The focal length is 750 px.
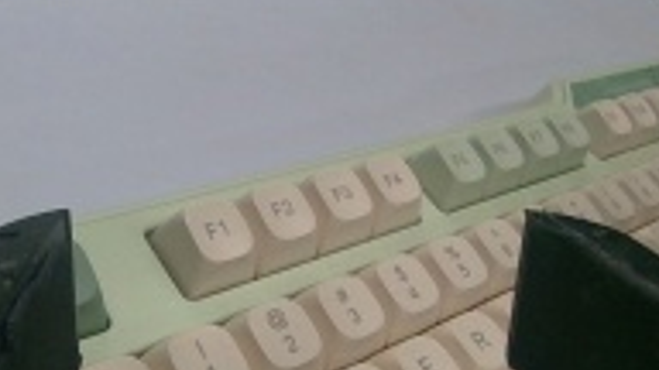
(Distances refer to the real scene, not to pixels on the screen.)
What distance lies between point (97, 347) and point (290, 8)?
230mm

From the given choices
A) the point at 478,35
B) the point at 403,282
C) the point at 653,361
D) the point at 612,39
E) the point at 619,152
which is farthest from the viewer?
the point at 612,39

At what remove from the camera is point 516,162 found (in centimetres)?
22.2

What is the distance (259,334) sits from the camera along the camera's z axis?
0.453 feet

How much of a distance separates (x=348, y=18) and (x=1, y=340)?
0.295m

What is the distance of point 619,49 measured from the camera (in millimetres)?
438

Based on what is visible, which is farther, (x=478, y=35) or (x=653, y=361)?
(x=478, y=35)

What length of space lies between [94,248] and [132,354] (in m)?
0.025

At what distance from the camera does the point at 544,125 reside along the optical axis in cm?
24.2

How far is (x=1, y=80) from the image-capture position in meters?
0.220

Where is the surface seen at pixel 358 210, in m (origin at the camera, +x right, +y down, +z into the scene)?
(0.006, 0.006, 0.177)

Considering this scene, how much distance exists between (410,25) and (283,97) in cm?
11.1

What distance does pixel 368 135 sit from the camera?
276mm

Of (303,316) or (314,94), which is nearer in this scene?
(303,316)

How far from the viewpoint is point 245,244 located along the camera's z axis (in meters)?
0.153

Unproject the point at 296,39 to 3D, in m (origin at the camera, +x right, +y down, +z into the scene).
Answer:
(-0.015, -0.059, 0.312)

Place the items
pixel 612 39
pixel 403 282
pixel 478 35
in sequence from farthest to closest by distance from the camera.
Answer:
1. pixel 612 39
2. pixel 478 35
3. pixel 403 282

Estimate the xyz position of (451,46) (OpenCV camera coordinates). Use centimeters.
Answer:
(5.4, -6.3, 36.2)

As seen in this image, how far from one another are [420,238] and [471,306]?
0.022 metres

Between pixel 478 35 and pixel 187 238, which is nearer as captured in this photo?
pixel 187 238

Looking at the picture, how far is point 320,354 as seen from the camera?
0.144 m

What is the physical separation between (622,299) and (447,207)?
0.399ft

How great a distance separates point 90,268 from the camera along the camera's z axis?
0.133 meters
